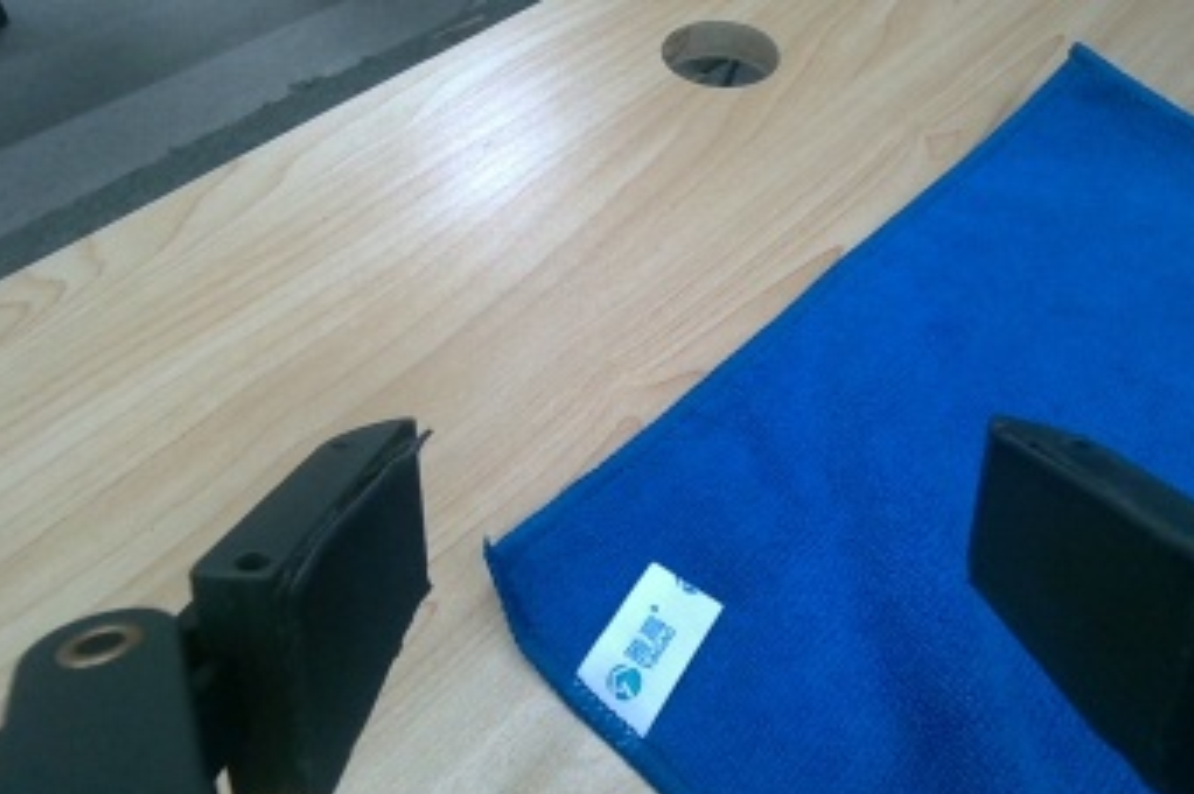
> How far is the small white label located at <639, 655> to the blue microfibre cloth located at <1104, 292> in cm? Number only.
19.0
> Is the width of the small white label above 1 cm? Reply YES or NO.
YES
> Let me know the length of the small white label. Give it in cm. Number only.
3.4
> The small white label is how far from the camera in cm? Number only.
17.7
